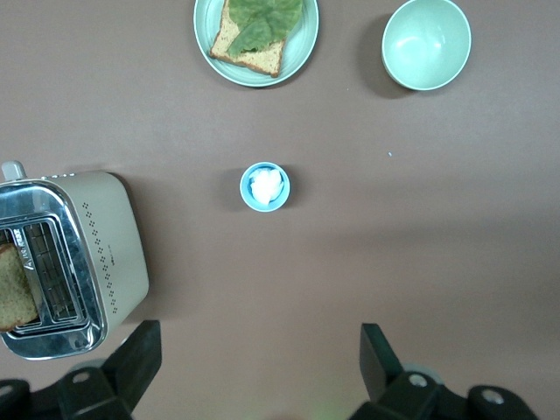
Q: How deep is the toaster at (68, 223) relative to the fingertips, in the gripper's pointing direction? Answer in a sentence.
A: Only counting the approach direction, the toaster is forward of the fingertip plane by 27.6 centimeters.
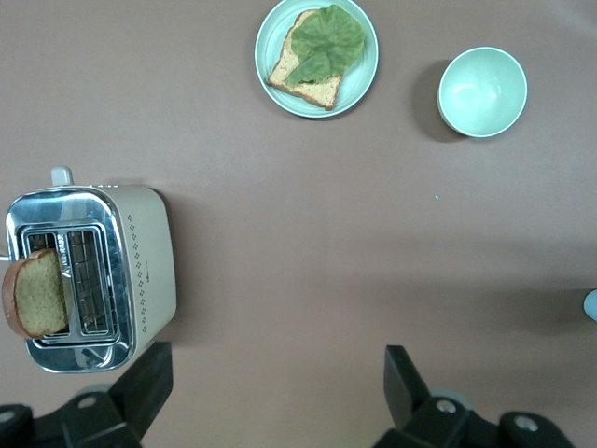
Q: How deep is the toaster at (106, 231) relative to the fingertips, in the gripper's pointing direction? Answer in a sentence.
A: Only counting the approach direction, the toaster is forward of the fingertip plane by 29.8 centimeters.
